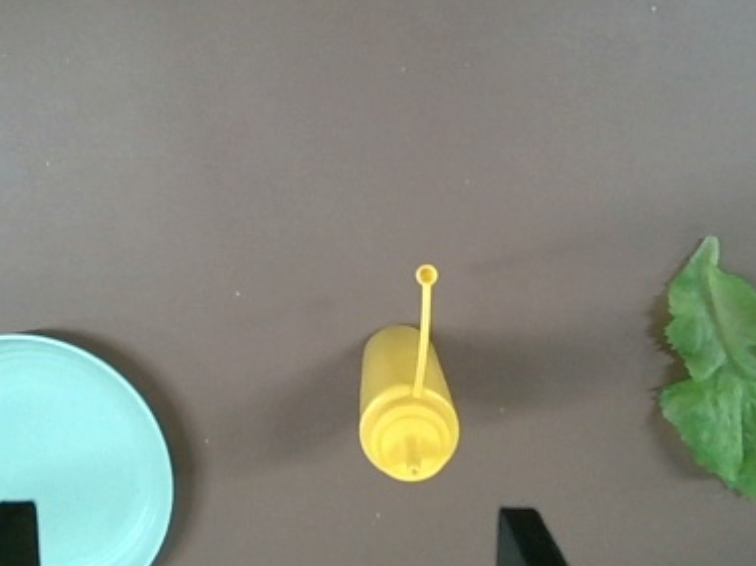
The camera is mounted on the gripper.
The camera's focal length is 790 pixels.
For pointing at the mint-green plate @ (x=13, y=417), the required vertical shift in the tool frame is down.
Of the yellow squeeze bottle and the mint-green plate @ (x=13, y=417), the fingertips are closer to the yellow squeeze bottle.
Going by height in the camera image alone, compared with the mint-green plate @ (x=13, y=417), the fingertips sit lower.
